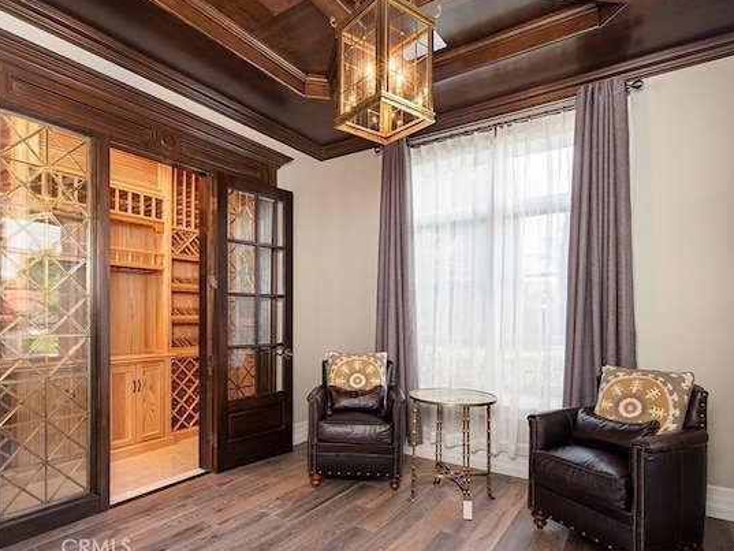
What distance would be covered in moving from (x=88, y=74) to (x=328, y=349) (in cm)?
315

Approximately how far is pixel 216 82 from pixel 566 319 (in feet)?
10.3

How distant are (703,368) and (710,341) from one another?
0.60 ft

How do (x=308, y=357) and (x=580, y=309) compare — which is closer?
(x=580, y=309)

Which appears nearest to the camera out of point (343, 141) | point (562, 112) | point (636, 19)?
point (636, 19)

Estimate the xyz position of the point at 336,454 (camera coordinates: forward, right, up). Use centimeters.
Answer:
(330, -22, -129)

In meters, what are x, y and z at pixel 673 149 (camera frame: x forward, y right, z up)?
(3.21, 2.06, 0.85)

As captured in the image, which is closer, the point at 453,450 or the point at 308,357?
the point at 453,450

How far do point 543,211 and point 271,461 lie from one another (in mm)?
3050

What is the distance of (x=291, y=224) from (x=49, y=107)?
2.16 m

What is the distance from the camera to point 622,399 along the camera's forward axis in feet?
9.29

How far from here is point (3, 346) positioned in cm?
247

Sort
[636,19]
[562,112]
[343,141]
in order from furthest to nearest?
[343,141] > [562,112] > [636,19]

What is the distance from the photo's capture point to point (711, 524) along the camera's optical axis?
288cm

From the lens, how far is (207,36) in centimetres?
285

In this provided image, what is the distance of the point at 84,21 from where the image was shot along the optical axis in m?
2.69

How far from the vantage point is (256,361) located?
4031 millimetres

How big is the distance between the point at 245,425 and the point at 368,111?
2.85 metres

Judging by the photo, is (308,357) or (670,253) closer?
(670,253)

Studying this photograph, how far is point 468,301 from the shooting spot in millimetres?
3909

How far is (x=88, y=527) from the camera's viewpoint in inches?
103

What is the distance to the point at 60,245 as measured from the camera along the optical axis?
108 inches

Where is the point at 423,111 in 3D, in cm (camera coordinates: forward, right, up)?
(211, 25, 75)
